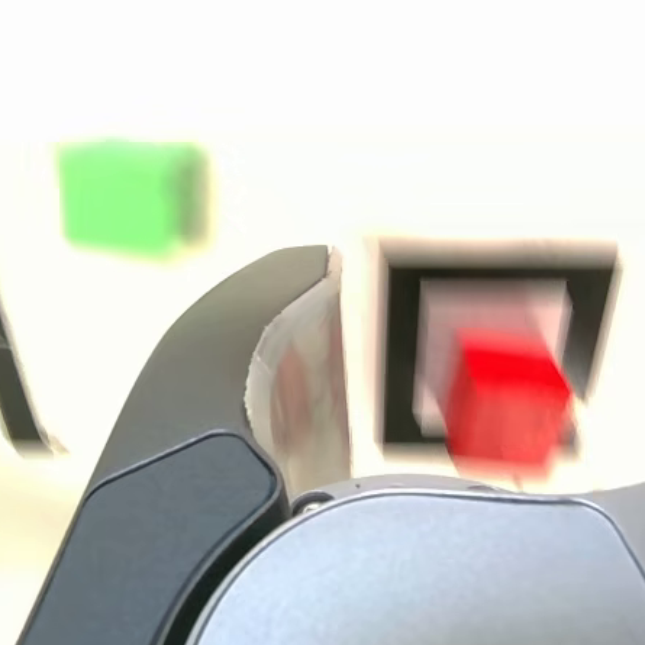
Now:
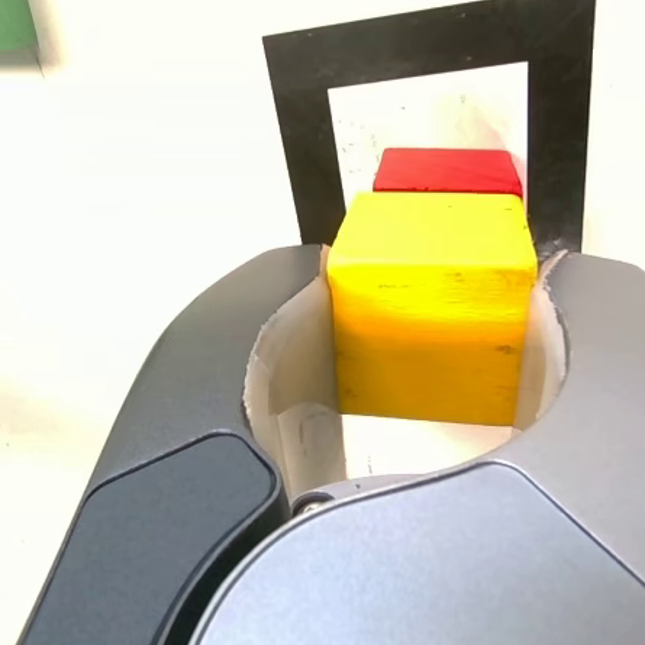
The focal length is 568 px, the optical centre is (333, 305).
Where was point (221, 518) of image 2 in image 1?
on the gripper
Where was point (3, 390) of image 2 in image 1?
[71, 489]
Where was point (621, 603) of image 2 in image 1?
on the gripper
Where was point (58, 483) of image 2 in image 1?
hidden
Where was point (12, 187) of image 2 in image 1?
[134, 329]
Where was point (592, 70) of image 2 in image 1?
[607, 294]
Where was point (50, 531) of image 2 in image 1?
hidden
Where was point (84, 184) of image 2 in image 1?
hidden
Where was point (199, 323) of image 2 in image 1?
on the gripper
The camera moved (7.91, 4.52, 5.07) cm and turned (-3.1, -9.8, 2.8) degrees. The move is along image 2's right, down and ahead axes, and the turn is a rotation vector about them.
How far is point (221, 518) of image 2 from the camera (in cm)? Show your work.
Match in image 1: it moves with the camera, so can't triangulate
Depth ~ 6.3 cm
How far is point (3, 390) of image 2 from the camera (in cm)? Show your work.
Match in image 1: (71, 489)
Lens distortion: small
With the camera's turn undone = (71, 489) rotated by (3.1, 9.8, -2.8) degrees = (192, 455)
Shift in x = 192 - 3 = 189 px
Pixels from centre = 192 - 333 = -141 px
Depth = (focal length * move right - pixels from centre * move ahead) / shift = (568 * 7.91 - (-141) * 5.07) / 189 = (4492.88 - (-714.87)) / 189 = 5207.75 / 189 = 27.6 cm
